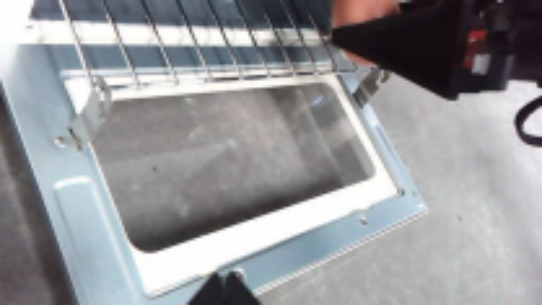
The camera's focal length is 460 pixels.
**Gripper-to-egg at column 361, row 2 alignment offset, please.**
9.3 centimetres right / 7.0 centimetres up.

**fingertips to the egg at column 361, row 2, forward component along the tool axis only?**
23.4 centimetres.

